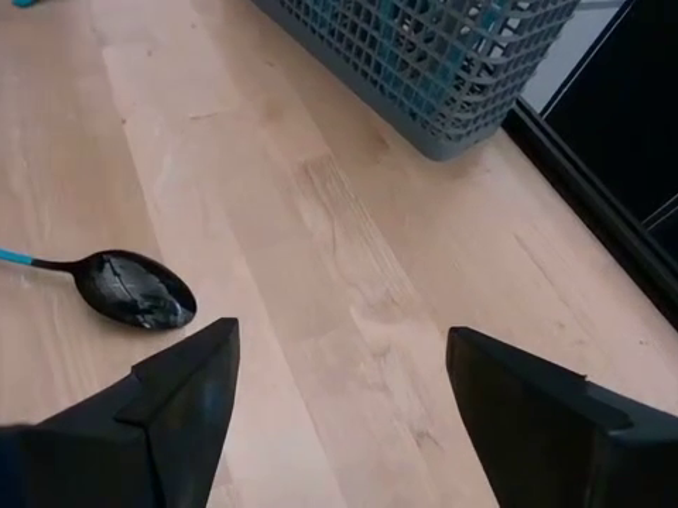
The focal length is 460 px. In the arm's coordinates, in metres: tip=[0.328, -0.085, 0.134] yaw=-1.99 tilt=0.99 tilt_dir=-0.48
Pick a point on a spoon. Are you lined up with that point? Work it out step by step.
Spoon: pixel (127, 287)
Going straight down, the gripper lands at: (300, 462)
Offset right in the image ≈ -0.096 m
Offset up in the image ≈ 0.080 m
Image right, in the arm's axes = (cos(yaw), sin(yaw)) = (cos(-1.99), sin(-1.99)) = (-0.407, -0.913)
Image up, in the arm's axes = (-sin(yaw), cos(yaw)) = (0.913, -0.407)
Move = offset right × image right + offset up × image up = -0.096 × (-0.407, -0.913) + 0.080 × (0.913, -0.407) = (0.112, 0.055) m
Goal = tip + move = (0.328, -0.085) + (0.112, 0.055) = (0.440, -0.030) m
Distance to move = √(0.112² + 0.055²) = 0.125 m
Lined up (within 0.02 m)? 0.125 ≥ 0.02, so no
